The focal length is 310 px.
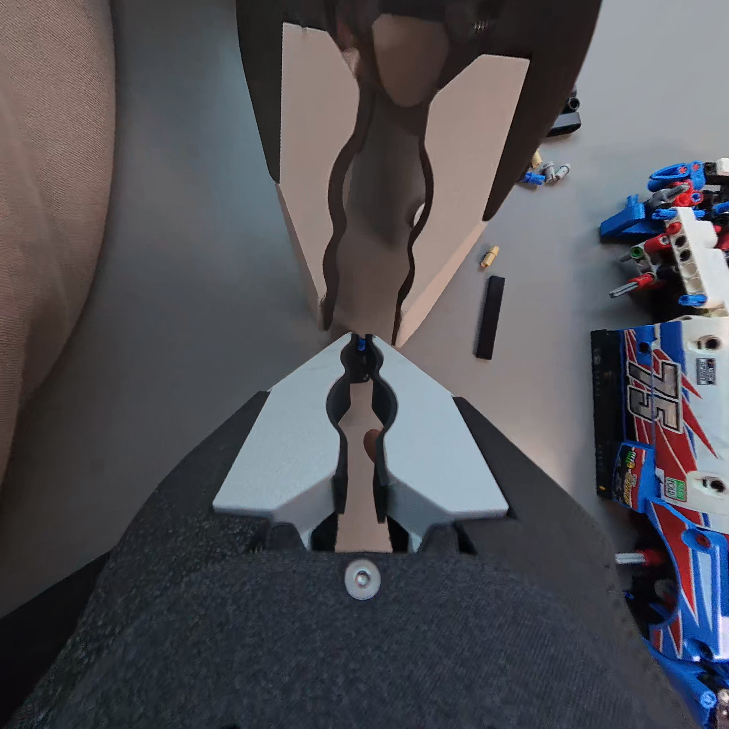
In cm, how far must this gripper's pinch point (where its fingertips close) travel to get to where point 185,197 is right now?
12.2

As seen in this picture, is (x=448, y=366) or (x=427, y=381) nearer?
(x=427, y=381)

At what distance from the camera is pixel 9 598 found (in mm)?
149

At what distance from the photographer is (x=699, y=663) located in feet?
0.47

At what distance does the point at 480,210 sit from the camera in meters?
0.10

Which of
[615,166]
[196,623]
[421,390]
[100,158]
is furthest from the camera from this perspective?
[615,166]

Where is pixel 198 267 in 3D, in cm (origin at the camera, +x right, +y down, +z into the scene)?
(-8.8, -5.1, 16.3)

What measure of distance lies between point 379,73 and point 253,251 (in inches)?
3.86

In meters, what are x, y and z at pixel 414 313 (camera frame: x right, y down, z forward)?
(0.021, -0.022, 0.129)

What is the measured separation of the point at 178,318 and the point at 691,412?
257mm

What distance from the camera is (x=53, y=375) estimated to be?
0.15 meters

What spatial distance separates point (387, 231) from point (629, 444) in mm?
179

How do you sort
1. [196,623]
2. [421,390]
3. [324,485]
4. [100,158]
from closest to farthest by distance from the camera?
[196,623] → [324,485] → [421,390] → [100,158]

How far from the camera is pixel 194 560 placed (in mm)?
55

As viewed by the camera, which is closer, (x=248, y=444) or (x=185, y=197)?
(x=248, y=444)

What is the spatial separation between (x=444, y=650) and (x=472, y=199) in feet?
0.37

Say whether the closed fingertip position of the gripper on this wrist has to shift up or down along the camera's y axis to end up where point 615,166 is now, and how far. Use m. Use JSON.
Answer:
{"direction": "up", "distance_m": 0.106}

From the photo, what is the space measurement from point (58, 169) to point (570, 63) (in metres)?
0.20

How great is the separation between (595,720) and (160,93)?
264 millimetres

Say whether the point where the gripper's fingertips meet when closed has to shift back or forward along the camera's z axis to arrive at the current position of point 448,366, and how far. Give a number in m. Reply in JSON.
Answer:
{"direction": "forward", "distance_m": 0.021}

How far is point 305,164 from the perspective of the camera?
0.10m

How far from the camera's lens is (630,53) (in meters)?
0.19

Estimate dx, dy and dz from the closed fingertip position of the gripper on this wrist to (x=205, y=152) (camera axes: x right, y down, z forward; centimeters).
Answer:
(-8.5, -10.0, 1.2)

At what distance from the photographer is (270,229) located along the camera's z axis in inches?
6.57

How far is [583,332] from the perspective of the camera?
7.17 inches

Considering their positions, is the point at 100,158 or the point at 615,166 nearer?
the point at 100,158

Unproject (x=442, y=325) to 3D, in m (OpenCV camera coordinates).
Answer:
(0.044, -0.022, 0.174)
